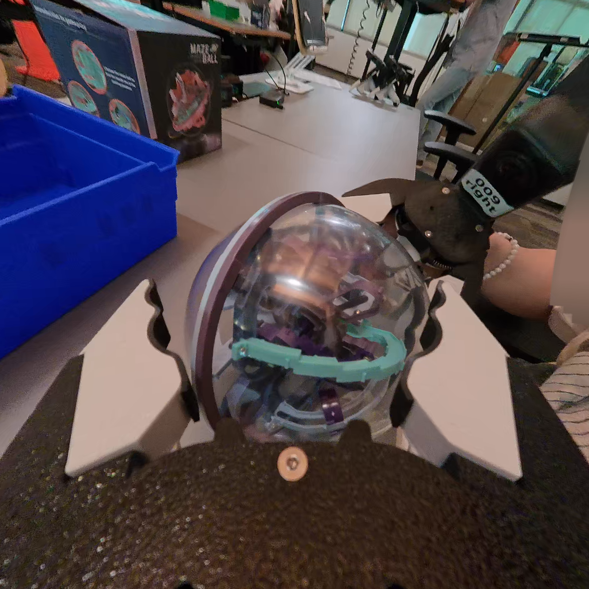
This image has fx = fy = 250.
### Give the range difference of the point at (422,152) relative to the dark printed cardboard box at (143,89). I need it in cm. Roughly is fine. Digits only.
266

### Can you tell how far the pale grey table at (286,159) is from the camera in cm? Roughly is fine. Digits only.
55

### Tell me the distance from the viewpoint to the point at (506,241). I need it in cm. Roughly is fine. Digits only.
28

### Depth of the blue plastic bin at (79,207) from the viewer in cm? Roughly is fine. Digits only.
19

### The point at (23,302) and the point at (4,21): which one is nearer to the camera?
point at (23,302)

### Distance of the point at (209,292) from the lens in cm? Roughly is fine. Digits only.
10

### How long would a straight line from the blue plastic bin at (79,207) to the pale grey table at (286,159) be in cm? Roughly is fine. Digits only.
46

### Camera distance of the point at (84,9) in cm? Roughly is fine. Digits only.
30

